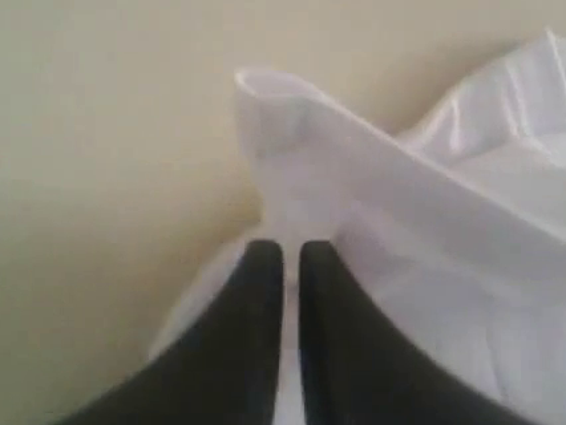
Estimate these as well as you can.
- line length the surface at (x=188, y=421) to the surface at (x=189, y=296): 123 millimeters
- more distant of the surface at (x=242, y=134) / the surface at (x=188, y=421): the surface at (x=242, y=134)
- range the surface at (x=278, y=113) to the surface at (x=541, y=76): 93 millimeters
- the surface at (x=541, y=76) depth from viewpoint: 215 millimeters
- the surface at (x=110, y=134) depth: 184 millimeters
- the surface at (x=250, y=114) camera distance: 192 millimeters
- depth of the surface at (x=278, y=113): 192 millimeters
